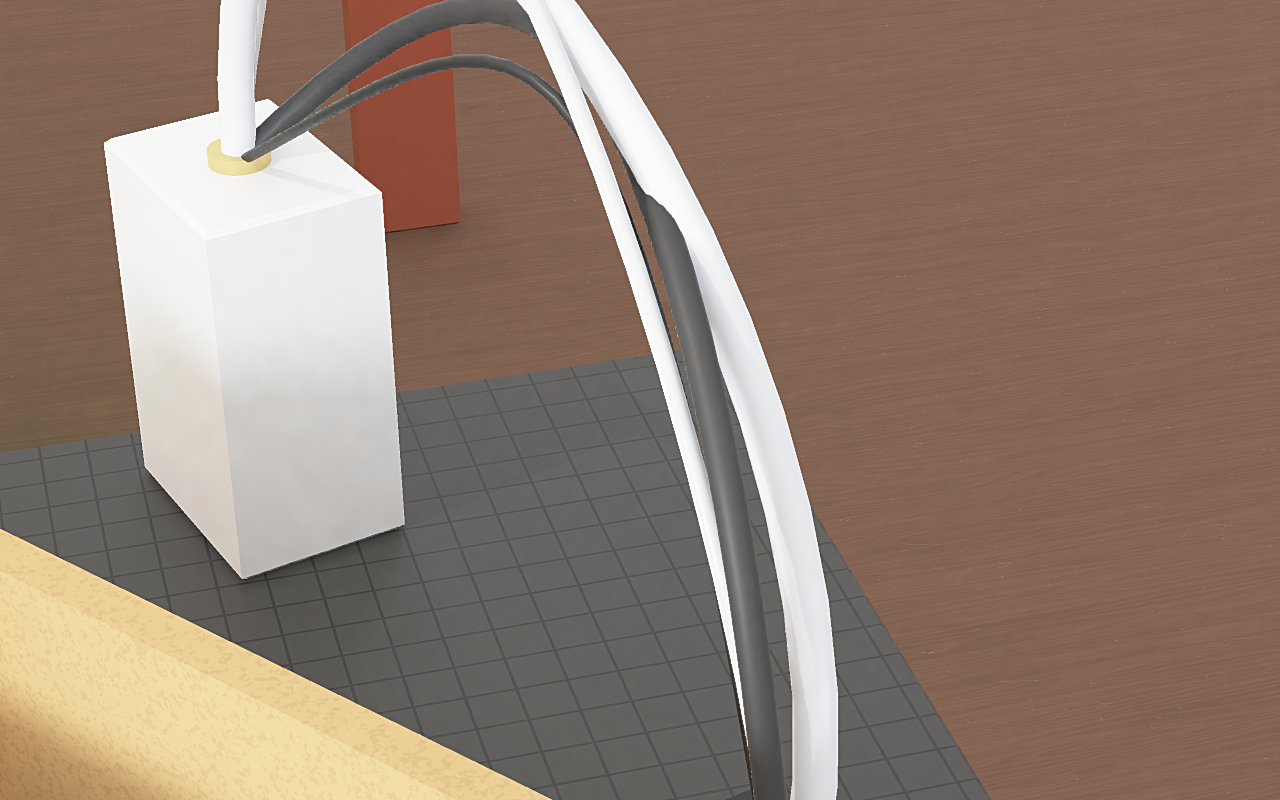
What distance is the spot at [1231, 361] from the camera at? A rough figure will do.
2.6 m

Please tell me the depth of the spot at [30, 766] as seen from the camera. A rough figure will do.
0.7 m

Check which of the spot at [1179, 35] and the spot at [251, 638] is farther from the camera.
the spot at [1179, 35]

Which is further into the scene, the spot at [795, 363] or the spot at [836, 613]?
the spot at [795, 363]

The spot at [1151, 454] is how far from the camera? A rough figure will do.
2.5 m

